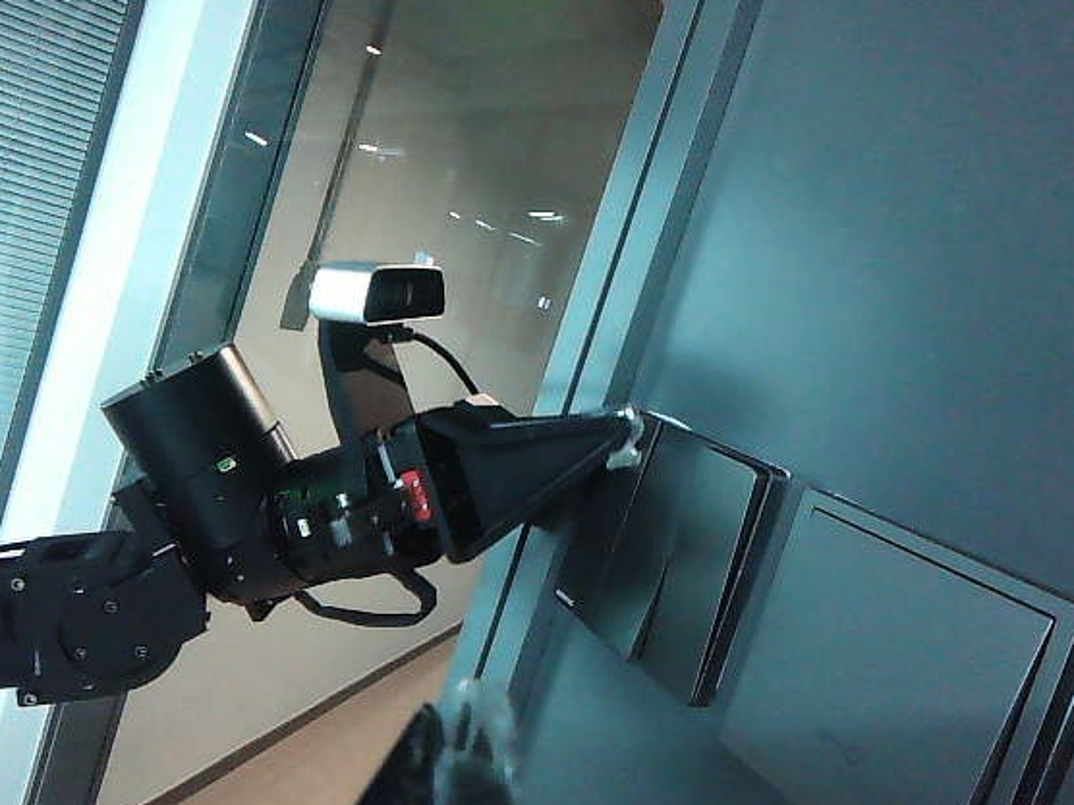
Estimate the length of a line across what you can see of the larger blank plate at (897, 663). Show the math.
True span ≈ 7.6 cm
Edge pixels: (752, 639), (995, 751)
Apparent span = √((995 - 752)² + (751 - 639)²) = 268 px
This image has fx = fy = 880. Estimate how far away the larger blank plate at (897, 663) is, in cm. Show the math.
Depth = focal length · true span / apparent span = 880 · 7.6 / 268 = 25.0 cm
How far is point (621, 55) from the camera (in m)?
2.380
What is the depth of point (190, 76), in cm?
122.2
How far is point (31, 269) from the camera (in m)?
1.263
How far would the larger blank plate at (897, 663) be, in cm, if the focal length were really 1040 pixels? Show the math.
Depth = focal length · true span / apparent span = 1040 · 7.6 / 268 = 29.5 cm
